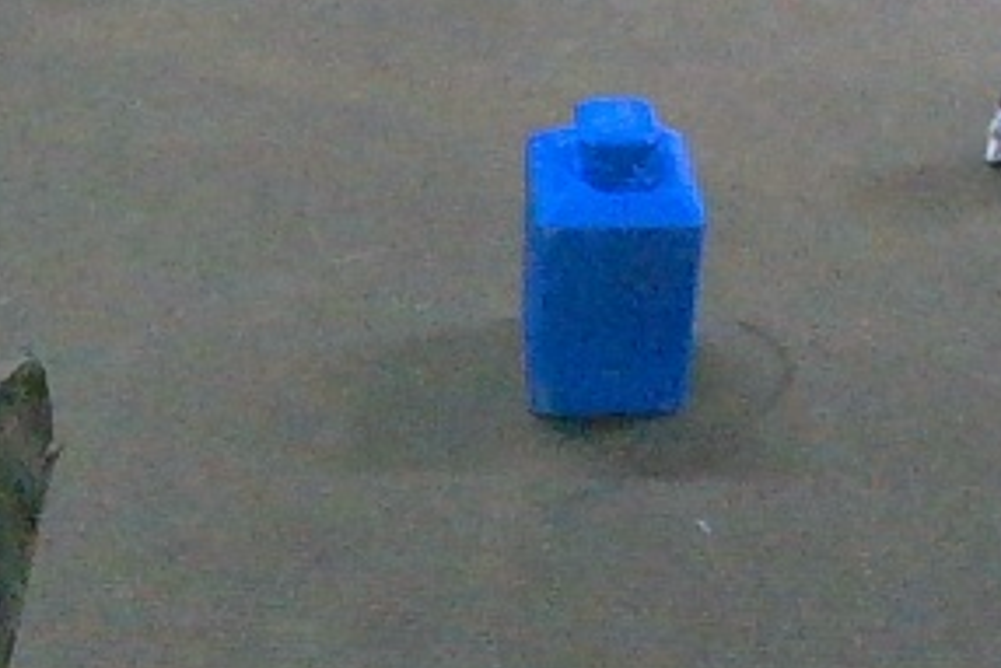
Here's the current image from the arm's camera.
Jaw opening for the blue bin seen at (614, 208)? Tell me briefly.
1.8 in or so.

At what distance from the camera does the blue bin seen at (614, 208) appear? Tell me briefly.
I'd say 14.9 in.

